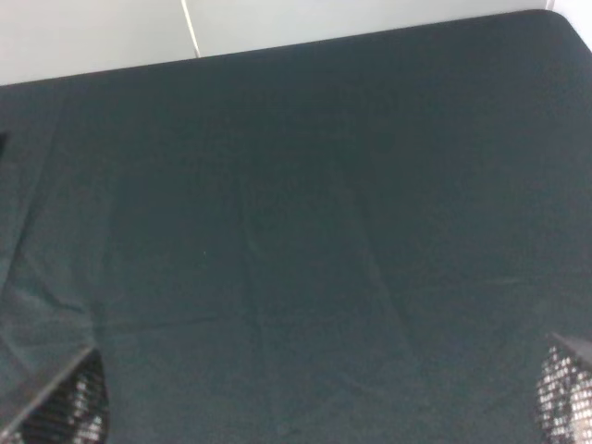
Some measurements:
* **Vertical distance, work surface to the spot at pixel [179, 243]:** 0.0 cm
